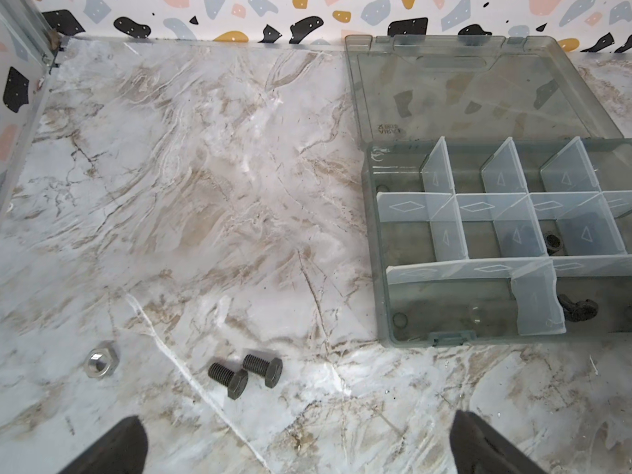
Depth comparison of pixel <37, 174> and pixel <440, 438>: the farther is pixel <37, 174>.
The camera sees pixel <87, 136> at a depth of 0.38 m.
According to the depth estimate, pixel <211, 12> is 0.44 m from the camera.
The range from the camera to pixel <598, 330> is 0.32 m.
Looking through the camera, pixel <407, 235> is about 0.35 m away.
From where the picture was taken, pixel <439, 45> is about 0.47 m away.
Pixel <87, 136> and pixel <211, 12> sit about 0.23 m from each other.
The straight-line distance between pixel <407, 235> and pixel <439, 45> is 0.29 m.
